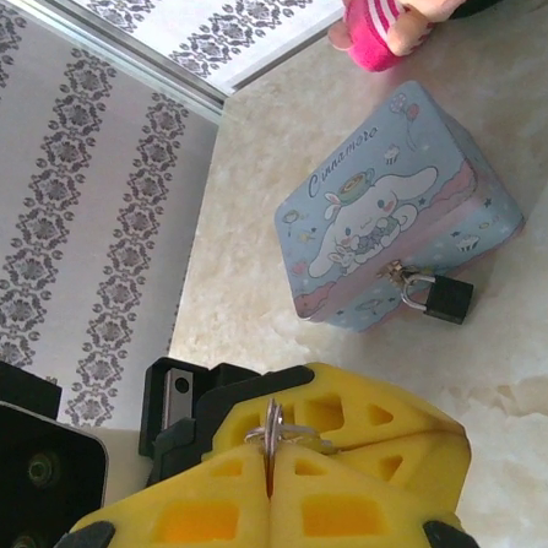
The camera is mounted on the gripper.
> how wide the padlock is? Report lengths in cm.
Approximately 3.0 centimetres.
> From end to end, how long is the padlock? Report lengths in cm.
5.0 centimetres.
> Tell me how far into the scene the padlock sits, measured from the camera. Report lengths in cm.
The depth is 35.7 centimetres.
